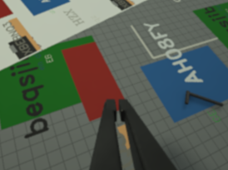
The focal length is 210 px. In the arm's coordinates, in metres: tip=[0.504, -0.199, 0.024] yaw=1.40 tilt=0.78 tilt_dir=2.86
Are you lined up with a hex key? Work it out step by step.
Hex key: pixel (200, 97)
Spot straight below the gripper: (107, 128)
Gap right in the image: about 0.107 m
Gap up in the image: about 0.038 m
Image right, in the arm's axes = (cos(yaw), sin(yaw)) = (cos(1.40), sin(1.40)) = (0.170, 0.985)
Image up, in the arm's axes = (-sin(yaw), cos(yaw)) = (-0.985, 0.170)
Move = gap right * image right + gap up * image up = 0.107 * (0.170, 0.985) + 0.038 * (-0.985, 0.170) = (-0.019, 0.112) m
Target = tip + move = (0.504, -0.199) + (-0.019, 0.112) = (0.485, -0.087) m
Length of the move = sqrt((-0.019)^2 + 0.112^2) = 0.114 m
Lined up (within 0.02 m)? 0.114 >= 0.02, so no
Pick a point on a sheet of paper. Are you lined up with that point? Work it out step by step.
Sheet of paper: pixel (27, 4)
Spot straight below the gripper: (107, 128)
Gap right in the image: about -0.112 m
Gap up in the image: about 0.178 m
Image right, in the arm's axes = (cos(yaw), sin(yaw)) = (cos(1.40), sin(1.40)) = (0.170, 0.985)
Image up, in the arm's axes = (-sin(yaw), cos(yaw)) = (-0.985, 0.170)
Move = gap right * image right + gap up * image up = -0.112 * (0.170, 0.985) + 0.178 * (-0.985, 0.170) = (-0.194, -0.080) m
Target = tip + move = (0.504, -0.199) + (-0.194, -0.080) = (0.310, -0.279) m
Length of the move = sqrt((-0.194)^2 + (-0.080)^2) = 0.210 m
Lined up (within 0.02 m)? 0.210 >= 0.02, so no
